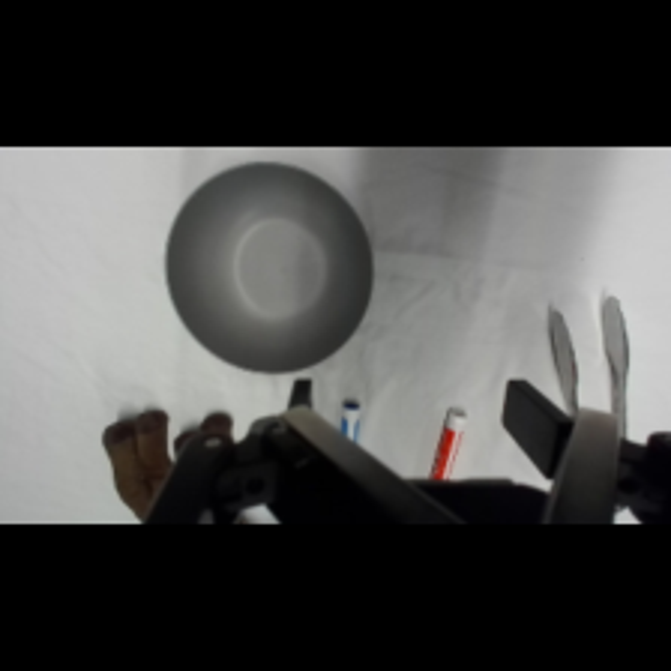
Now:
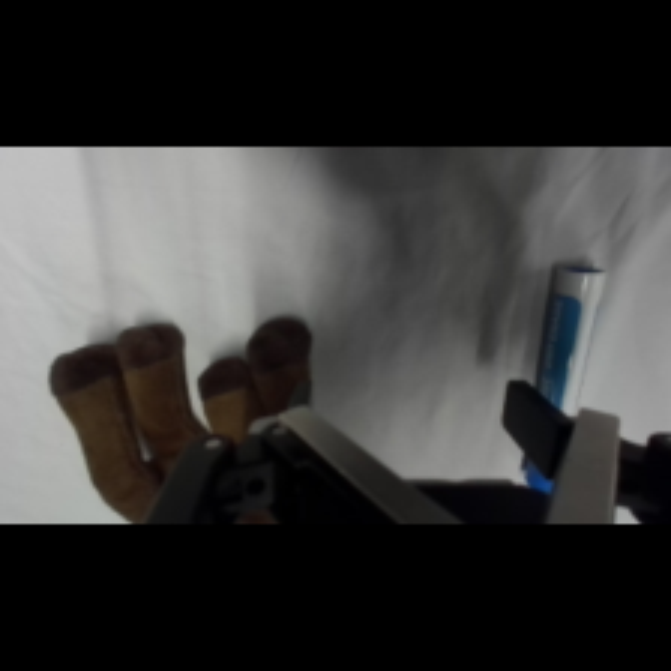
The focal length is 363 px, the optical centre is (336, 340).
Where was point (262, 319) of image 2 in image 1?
[207, 412]
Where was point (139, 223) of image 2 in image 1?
[153, 365]
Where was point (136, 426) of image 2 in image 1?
[139, 462]
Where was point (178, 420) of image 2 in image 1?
[160, 460]
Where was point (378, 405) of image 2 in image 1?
hidden
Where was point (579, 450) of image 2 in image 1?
on the gripper
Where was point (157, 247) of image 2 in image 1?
[160, 376]
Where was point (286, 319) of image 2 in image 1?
[219, 413]
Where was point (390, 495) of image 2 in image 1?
on the gripper
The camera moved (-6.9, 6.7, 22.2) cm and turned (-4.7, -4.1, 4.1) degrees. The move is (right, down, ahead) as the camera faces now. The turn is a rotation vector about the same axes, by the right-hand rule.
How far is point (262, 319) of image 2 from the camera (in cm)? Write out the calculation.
In image 1: (207, 412)
Lens distortion: small
Without the rotation = (207, 412) rotated by (4.7, 4.1, -4.1) degrees = (241, 388)
Disparity in y = 388 - 319 = 69 px
Pixels from centre = 388 - 340 = 48 px
Depth = (focal length * move down - pixels from centre * move ahead) / disparity = (363 * 6.7 - 48 * 22.2) / 69 = (2432.1 - 1065.6) / 69 = 1366.5 / 69 = 19.8 cm
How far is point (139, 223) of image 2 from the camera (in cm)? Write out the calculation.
In image 1: (153, 365)
Lens distortion: small
Without the rotation = (153, 365) rotated by (4.7, 4.1, -4.1) degrees = (186, 347)
Disparity in y = 347 - 223 = 124 px
Pixels from centre = 347 - 340 = 7 px
Depth = (focal length * move down - pixels from centre * move ahead) / disparity = (363 * 6.7 - 7 * 22.2) / 124 = (2432.1 - 155.4) / 124 = 2276.7 / 124 = 18.4 cm
